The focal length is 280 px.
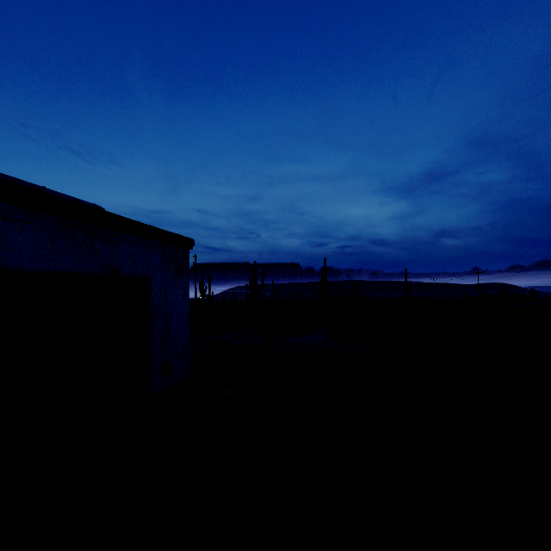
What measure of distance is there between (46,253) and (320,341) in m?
17.1

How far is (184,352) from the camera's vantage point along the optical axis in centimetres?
663

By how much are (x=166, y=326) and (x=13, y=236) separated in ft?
10.6

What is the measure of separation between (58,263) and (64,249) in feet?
0.72

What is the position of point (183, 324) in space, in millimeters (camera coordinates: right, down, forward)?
(-2209, 1172, 6637)

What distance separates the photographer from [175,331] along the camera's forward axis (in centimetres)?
630

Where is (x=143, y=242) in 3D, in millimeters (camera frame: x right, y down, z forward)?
(-2590, -649, 5398)

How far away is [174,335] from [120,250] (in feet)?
7.61

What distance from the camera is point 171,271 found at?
6258 millimetres

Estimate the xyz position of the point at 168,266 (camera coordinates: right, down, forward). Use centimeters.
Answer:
(-239, -20, 614)

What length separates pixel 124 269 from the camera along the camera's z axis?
4941 millimetres

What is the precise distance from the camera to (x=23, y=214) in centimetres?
342

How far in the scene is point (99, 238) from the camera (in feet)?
14.7

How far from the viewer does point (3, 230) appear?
3.23 metres

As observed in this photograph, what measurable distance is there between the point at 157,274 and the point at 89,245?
5.29ft

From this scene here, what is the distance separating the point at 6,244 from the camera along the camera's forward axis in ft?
10.7

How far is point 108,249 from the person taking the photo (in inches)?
182

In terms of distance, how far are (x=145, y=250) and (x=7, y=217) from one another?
2291 mm
